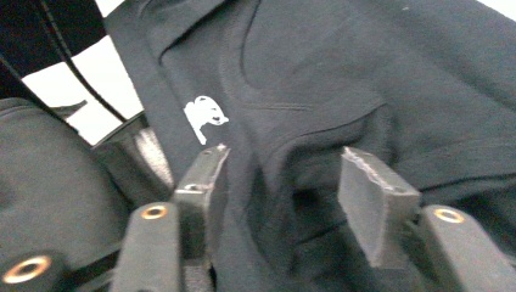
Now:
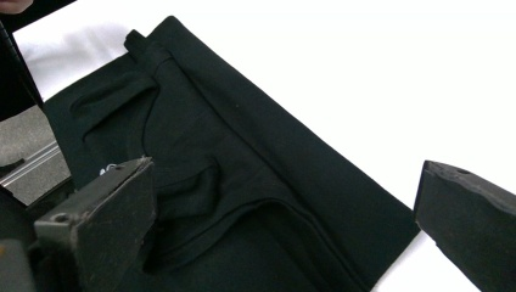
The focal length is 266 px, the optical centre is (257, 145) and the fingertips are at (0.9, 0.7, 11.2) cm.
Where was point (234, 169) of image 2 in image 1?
[422, 113]
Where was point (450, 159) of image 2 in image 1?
out of view
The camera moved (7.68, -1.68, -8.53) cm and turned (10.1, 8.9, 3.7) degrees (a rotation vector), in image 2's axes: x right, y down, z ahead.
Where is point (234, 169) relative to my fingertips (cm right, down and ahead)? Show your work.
In image 1: (422, 113)
Lens distortion: small
Without the rotation = (422, 113) rotated by (-10.1, -8.9, -3.7) degrees = (368, 152)
Shift in x = 368 − 234 = 134 px
Pixels from centre = 368 − 257 = 111 px
Depth = (focal length × move right − pixels from centre × move ahead) ÷ shift = (266 × 7.68 − 111 × (-8.53)) ÷ 134 = (2042.88 − (-946.83)) ÷ 134 = 2989.71 ÷ 134 = 22.3 cm
Right of the camera = (x − centre x) × depth ÷ focal length = (234 − 257) × 22.3 ÷ 266 = -1.9 cm
Down from the camera = (y − centre y) × depth ÷ focal length = (169 − 145) × 22.3 ÷ 266 = 2.0 cm
Offset = (right, down, depth) − fingertips = (-1.9, 2.0, 22.3) − (0.9, 0.7, 11.2) = (-2.8, 1.3, 11.1) cm
Is that point where the fingertips would close? no
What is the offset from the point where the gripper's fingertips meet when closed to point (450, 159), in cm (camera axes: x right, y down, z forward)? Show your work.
In image 1: out of view, so can't triangulate
Depth by eye ≈ 20.5 cm
Right of the camera ≈ 15.1 cm
Down from the camera ≈ 1.1 cm
Offset = (right, down, depth) − fingertips = (15.1, 1.1, 20.5) − (0.9, 0.7, 11.2) = (14.2, 0.4, 9.3) cm
Is that point where the fingertips would close? no
